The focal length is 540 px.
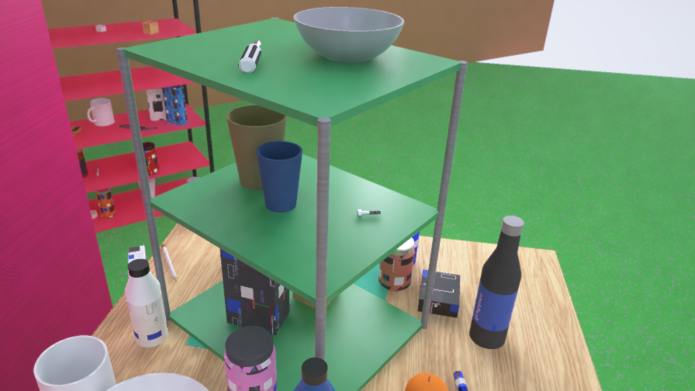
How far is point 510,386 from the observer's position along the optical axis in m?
0.819

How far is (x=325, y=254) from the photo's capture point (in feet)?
1.900

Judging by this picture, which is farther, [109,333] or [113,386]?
[109,333]

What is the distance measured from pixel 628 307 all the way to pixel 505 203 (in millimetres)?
853

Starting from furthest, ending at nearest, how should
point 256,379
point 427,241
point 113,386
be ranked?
point 427,241
point 113,386
point 256,379

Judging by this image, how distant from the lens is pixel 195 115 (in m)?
2.625

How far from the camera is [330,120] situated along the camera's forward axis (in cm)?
50.5

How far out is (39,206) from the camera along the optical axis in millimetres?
1090

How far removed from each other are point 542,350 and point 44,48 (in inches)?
42.44

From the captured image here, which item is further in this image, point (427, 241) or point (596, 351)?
point (596, 351)

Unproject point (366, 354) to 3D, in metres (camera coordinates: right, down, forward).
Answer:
(0.030, 0.251, 0.849)

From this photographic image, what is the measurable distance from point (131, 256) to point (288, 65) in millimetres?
483

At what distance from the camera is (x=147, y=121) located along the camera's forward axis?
2.545 meters

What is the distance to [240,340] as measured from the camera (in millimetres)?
673

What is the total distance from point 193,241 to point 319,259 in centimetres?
60.5

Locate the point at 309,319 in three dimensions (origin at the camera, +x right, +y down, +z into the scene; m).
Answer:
(-0.065, 0.210, 0.913)

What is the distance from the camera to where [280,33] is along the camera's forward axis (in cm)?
78.5
